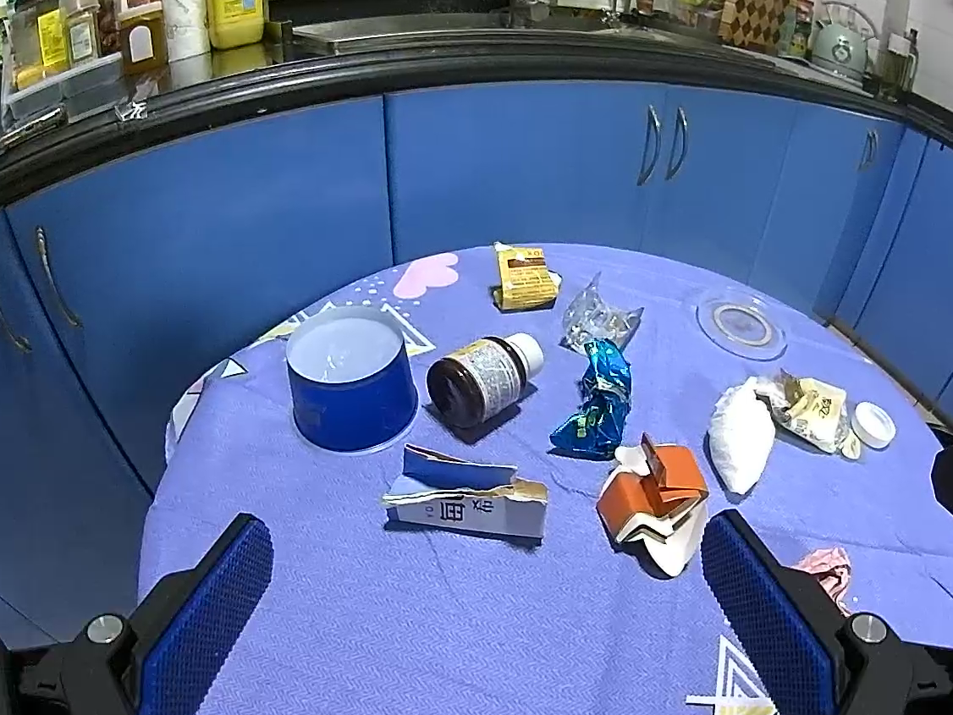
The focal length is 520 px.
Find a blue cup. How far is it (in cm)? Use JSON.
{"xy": [353, 393], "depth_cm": 27.4}
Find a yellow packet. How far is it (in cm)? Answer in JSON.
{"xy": [527, 283], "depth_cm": 40.1}
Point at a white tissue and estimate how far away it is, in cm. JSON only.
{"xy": [739, 427], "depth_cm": 29.5}
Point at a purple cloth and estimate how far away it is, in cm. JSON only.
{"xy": [404, 702], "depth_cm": 19.6}
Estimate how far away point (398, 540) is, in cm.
25.9
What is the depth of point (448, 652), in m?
0.21
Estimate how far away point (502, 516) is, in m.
0.25
